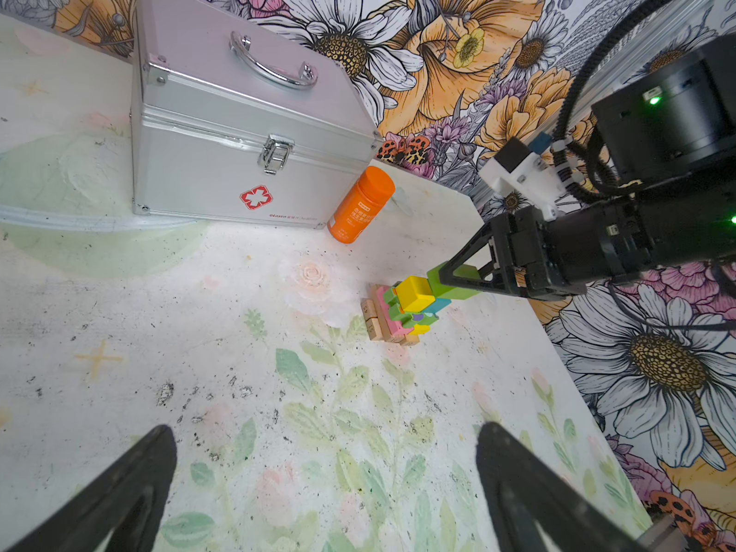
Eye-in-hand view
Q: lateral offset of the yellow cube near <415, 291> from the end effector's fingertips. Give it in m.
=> 0.106 metres right
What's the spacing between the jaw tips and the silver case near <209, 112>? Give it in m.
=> 0.275 metres
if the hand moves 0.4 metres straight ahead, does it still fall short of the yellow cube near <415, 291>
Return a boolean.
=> False
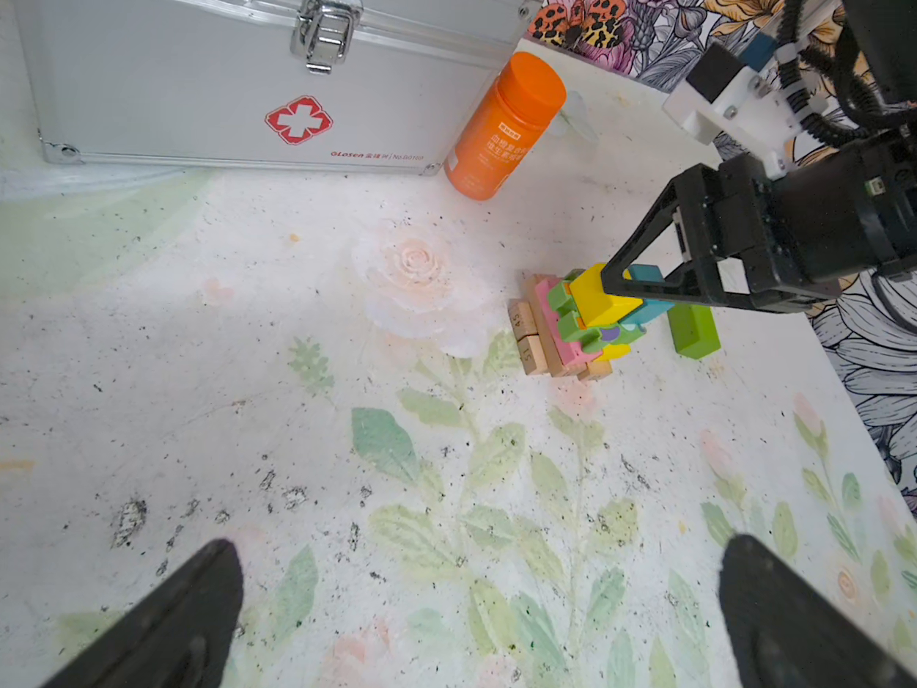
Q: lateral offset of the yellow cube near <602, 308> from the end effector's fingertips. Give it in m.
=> 0.079 metres right
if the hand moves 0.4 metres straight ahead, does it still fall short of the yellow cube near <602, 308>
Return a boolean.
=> False
